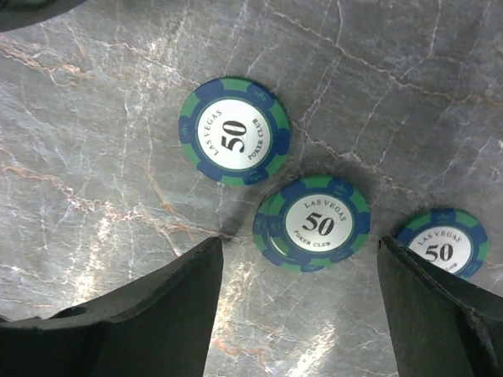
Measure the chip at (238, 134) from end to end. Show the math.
True size ≈ 4.0 cm
Edge pixels: (194, 90), (275, 171)
Size in the image = sqrt((275 - 194)^2 + (171 - 90)^2) = 115 px
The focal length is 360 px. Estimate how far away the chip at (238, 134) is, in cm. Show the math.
Distance = focal length * true size / size in the image = 360 * 4.0 / 115 = 12.5 cm
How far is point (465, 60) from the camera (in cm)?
11.7
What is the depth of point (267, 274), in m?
0.163
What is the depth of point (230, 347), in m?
0.186
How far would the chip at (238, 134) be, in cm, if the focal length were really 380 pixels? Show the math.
Distance = focal length * true size / size in the image = 380 * 4.0 / 115 = 13.2 cm
